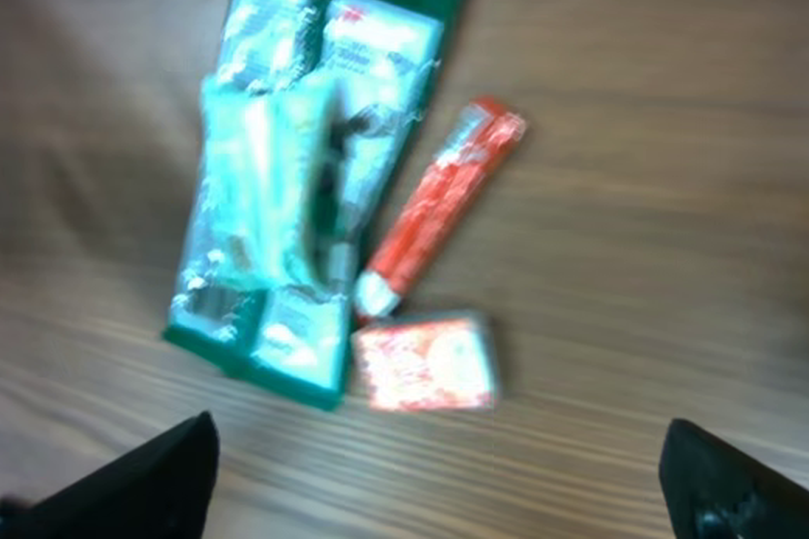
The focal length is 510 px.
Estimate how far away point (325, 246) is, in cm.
30.6
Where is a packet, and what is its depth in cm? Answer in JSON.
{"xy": [486, 134], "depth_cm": 27.1}
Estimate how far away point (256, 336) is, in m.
0.34
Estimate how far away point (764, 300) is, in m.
0.26
